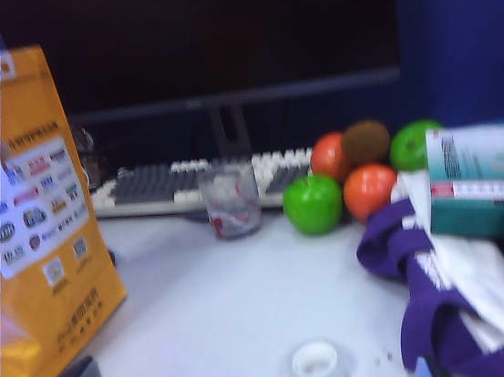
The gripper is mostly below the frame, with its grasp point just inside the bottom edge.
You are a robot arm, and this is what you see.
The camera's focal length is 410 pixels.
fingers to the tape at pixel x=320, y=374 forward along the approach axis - 14.6 cm
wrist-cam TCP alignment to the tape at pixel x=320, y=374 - 2.4 cm right, then 20.6 cm down
